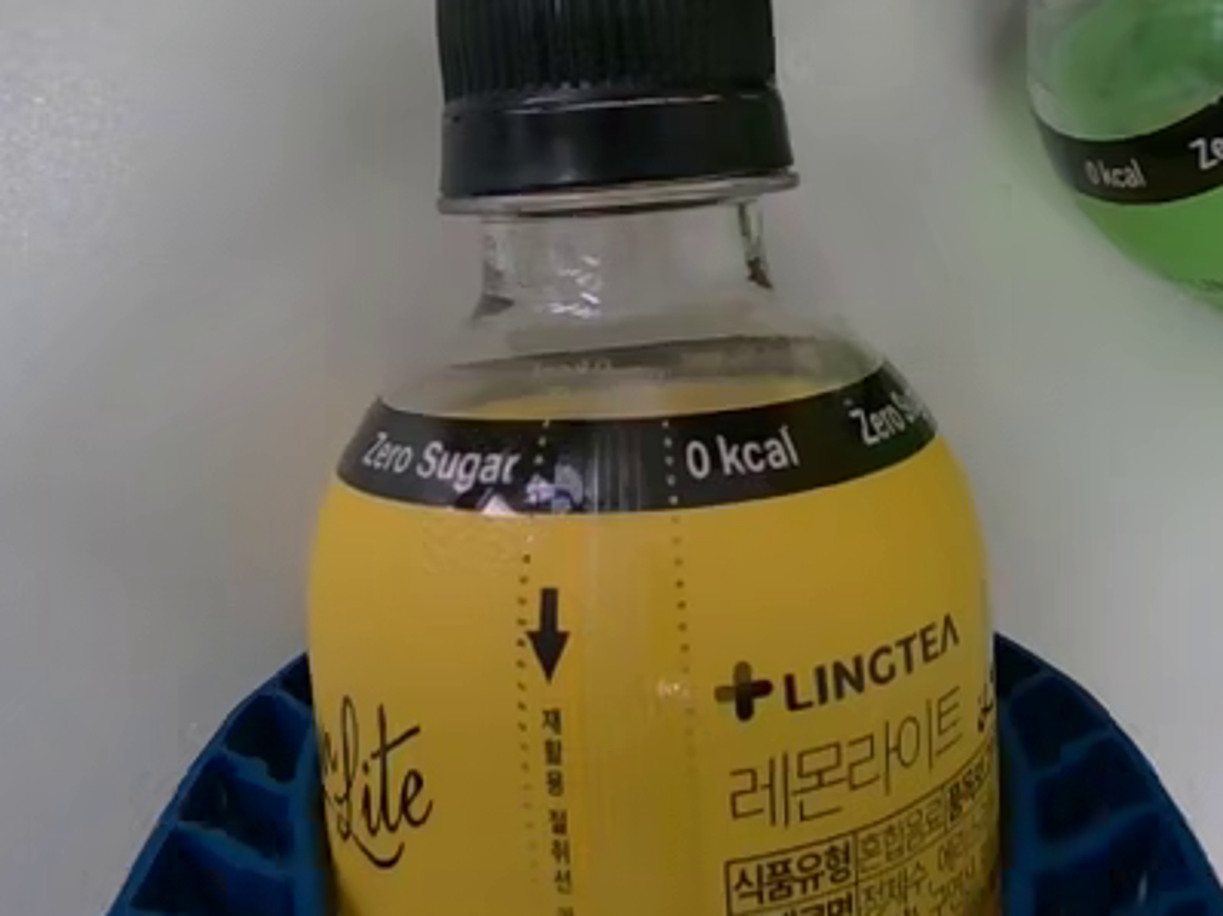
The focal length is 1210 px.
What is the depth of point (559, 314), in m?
0.12
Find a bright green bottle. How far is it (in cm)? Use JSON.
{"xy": [1218, 19], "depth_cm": 11.4}
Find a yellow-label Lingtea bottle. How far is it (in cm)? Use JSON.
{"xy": [654, 706], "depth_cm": 9.6}
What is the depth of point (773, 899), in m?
0.10
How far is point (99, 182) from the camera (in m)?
0.13
